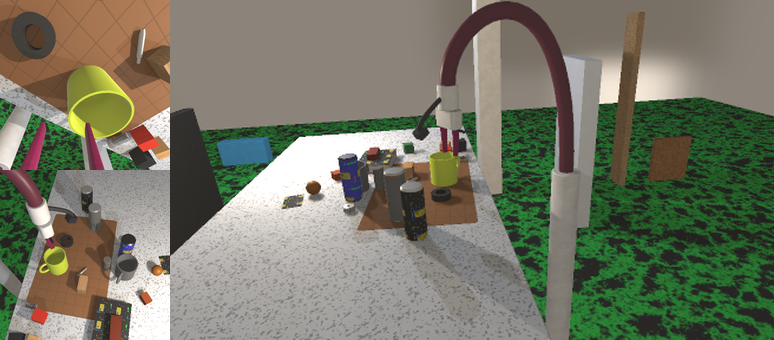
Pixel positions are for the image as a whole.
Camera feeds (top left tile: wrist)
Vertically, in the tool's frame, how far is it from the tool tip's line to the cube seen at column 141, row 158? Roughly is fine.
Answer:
down by 23cm
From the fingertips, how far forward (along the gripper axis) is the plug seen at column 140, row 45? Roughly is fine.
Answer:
10cm
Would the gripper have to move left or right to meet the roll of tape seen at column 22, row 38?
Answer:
left
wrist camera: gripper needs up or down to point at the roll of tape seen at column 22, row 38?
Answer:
up
